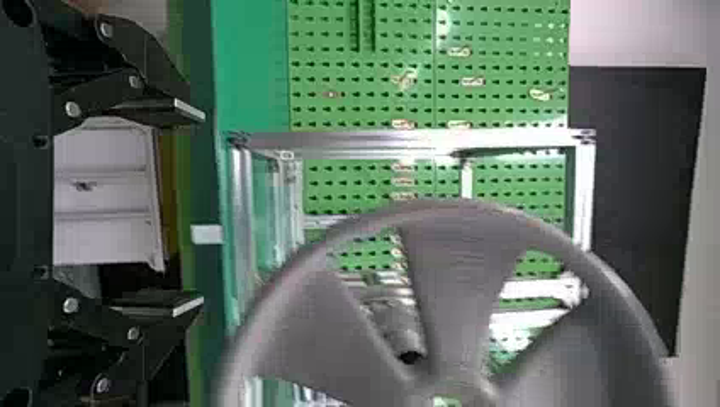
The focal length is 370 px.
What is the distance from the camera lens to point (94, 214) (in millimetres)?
848

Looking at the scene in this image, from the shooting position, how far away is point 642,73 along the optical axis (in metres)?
1.436

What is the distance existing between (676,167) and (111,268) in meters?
2.192

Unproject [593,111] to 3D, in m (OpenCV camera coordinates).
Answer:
(0.919, -0.373, 1.425)

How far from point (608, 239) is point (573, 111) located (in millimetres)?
548

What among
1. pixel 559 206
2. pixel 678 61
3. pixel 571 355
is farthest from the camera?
pixel 678 61

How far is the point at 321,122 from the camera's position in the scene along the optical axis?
1.240m

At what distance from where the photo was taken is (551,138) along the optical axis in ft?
1.488

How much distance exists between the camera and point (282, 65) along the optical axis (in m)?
0.999

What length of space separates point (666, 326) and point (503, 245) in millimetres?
1885

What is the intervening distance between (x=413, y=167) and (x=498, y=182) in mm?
320

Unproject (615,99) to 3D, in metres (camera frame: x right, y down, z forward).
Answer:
(1.012, -0.422, 1.431)

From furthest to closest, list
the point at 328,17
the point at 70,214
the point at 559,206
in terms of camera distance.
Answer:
1. the point at 559,206
2. the point at 328,17
3. the point at 70,214

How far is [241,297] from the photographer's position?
0.423 m

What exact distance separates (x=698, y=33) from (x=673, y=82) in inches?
10.23

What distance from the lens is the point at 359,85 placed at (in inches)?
48.93

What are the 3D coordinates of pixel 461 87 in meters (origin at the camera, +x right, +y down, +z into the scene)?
(0.358, -0.417, 1.280)

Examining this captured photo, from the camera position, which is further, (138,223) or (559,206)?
(559,206)

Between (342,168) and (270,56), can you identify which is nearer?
(270,56)

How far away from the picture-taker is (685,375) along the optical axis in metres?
1.629

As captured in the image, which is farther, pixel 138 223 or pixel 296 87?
pixel 296 87

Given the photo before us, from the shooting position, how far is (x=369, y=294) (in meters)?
0.476

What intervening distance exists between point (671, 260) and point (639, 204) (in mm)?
300
